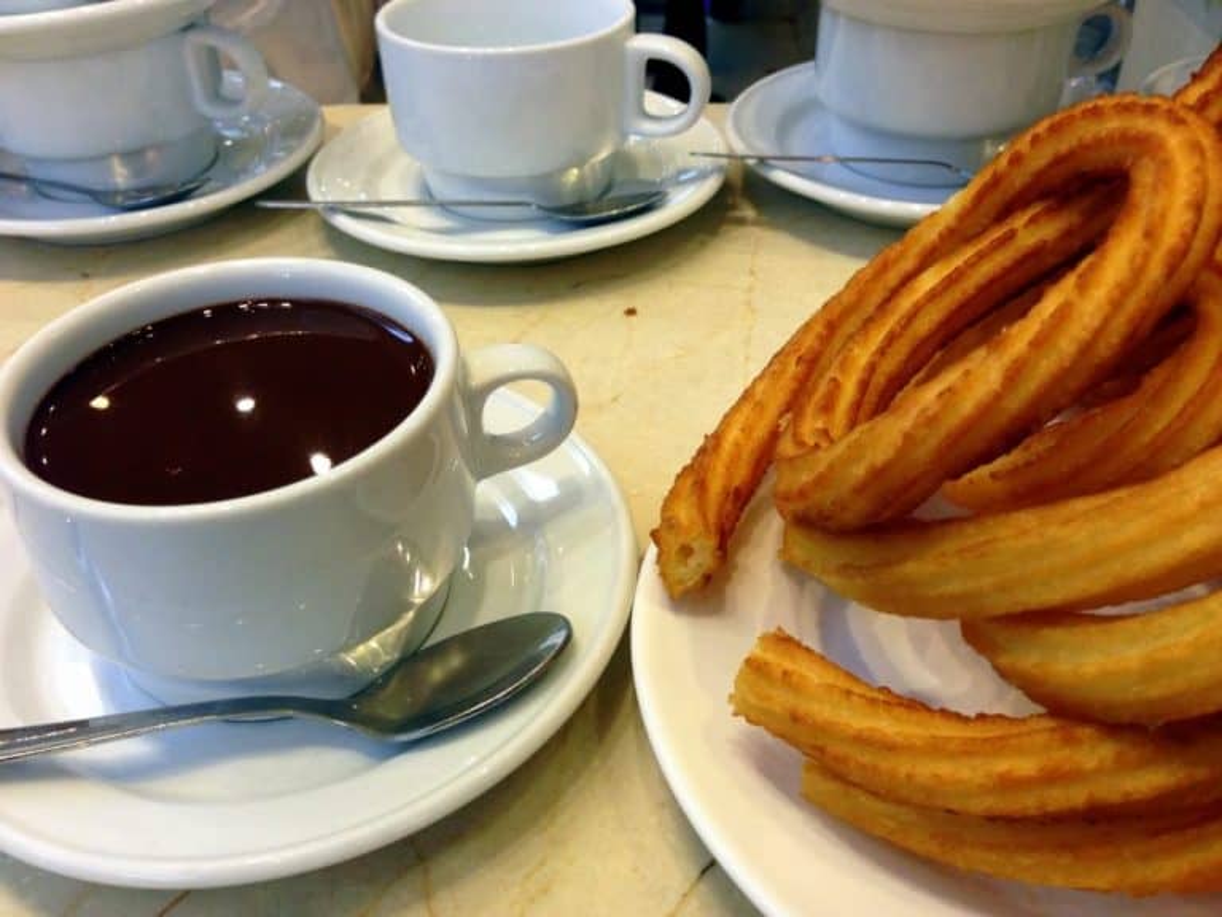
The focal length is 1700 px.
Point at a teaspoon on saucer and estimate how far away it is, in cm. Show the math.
Pixel: (544, 210)
Edge pixels: (255, 204), (656, 204)
Apparent size = 656 - 255 = 401 px
True size ≈ 12.7 cm
Distance from the camera = focal length · true size / apparent size = 1700 · 12.7 / 401 = 53.8 cm
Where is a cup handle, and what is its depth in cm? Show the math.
Pixel: (533, 432)
Edge pixels: (505, 470), (525, 344)
Apparent size = √((525 - 505)² + (470 - 344)²) = 128 px
True size ≈ 3.0 cm
Distance from the camera = focal length · true size / apparent size = 1700 · 3.0 / 128 = 39.8 cm
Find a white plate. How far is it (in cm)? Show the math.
Pixel: (503, 239)
Edge pixels: (312, 198), (716, 191)
Apparent size = √((716 - 312)² + (198 - 191)²) = 404 px
True size ≈ 13.1 cm
Distance from the camera = focal length · true size / apparent size = 1700 · 13.1 / 404 = 55.1 cm
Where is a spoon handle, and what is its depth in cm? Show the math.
Pixel: (379, 204)
Edge pixels: (255, 204), (532, 204)
Apparent size = 532 - 255 = 277 px
True size ≈ 8.8 cm
Distance from the camera = focal length · true size / apparent size = 1700 · 8.8 / 277 = 54.0 cm
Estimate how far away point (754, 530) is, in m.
0.396
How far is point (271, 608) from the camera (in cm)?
35.7
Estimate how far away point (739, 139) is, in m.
0.577
